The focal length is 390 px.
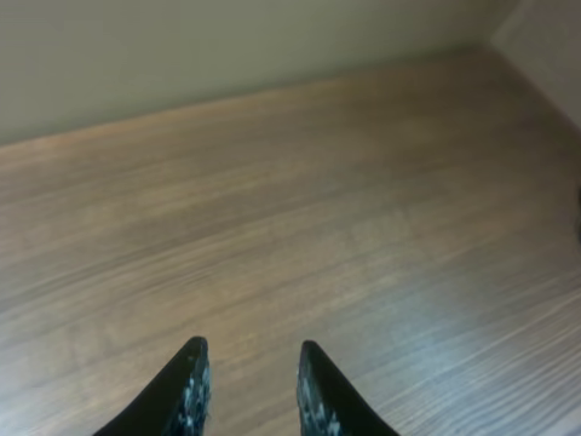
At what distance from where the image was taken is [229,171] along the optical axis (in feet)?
1.903

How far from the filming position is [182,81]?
593mm

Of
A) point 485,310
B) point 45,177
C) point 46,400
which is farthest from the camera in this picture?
point 485,310

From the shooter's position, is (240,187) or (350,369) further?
(240,187)

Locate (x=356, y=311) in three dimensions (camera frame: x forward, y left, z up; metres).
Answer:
(0.513, -0.084, -0.121)

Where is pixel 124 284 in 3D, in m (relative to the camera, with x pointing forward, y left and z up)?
(0.461, 0.202, -0.080)

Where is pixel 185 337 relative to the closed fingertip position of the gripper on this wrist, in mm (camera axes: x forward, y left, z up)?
(352, 113, -105)

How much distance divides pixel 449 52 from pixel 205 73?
21.95 inches

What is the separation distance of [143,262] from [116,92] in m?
0.255

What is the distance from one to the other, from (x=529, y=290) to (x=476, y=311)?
10.3cm

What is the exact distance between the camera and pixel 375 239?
57.8cm

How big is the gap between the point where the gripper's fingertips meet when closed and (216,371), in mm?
377

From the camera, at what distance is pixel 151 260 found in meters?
0.483

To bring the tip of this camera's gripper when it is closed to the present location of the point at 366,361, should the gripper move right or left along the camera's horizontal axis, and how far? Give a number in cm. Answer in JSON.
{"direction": "right", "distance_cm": 9.9}

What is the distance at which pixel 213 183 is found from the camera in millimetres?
564

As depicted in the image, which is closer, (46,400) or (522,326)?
(46,400)

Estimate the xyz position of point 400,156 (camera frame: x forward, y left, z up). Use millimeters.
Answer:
(674, -182, 102)

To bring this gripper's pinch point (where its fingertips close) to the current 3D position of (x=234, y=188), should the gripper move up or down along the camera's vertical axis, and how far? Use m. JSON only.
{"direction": "up", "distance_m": 0.077}

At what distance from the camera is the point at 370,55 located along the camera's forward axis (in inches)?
29.96

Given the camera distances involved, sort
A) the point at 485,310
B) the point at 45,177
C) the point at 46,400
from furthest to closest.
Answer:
the point at 485,310 > the point at 45,177 > the point at 46,400

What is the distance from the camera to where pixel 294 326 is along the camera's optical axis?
1.589ft

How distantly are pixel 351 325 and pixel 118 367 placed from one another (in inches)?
11.05

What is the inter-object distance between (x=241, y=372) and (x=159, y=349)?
0.097 metres

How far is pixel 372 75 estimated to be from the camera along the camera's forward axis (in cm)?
77.0

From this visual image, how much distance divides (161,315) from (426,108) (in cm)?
59.9

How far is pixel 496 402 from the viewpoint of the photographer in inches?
19.49

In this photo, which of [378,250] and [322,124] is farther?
[322,124]
